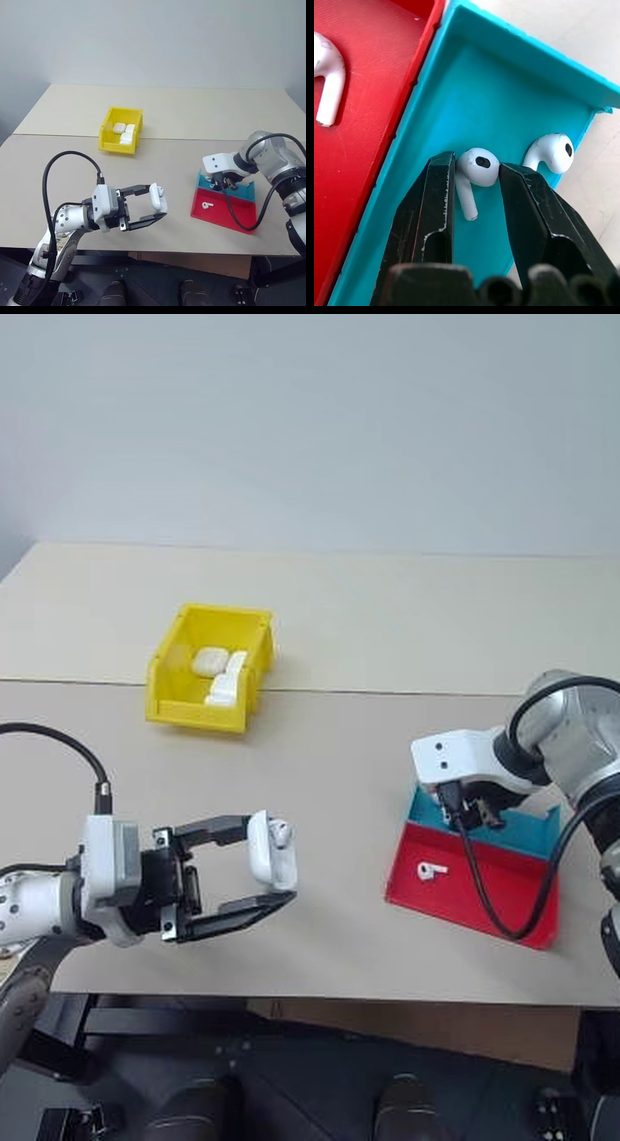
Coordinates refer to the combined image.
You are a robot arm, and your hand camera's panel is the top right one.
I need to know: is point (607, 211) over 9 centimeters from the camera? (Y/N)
Y
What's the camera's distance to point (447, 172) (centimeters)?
7.7 centimeters
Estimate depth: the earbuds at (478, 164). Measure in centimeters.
9.5 centimeters
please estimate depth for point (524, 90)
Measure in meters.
0.104 meters
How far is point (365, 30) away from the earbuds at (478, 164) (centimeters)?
6.4 centimeters
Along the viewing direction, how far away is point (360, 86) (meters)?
0.094 meters
